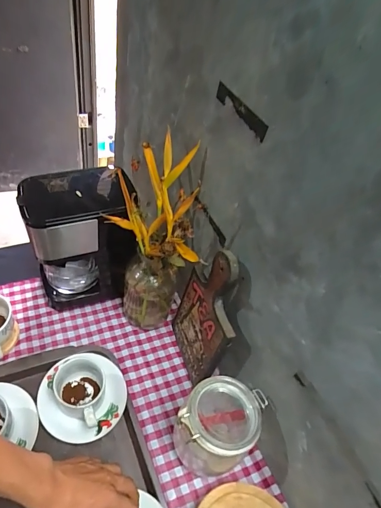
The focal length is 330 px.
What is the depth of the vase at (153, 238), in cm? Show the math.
Opposite edges: (147, 142), (150, 329)
Real size ~ 34.4 cm
Size in pixels = sqrt((150 - 147)**2 + (329 - 142)**2) = 187 px
Depth = focal length * real size / size in pixels = 330 * 34.4 / 187 = 60.7 cm
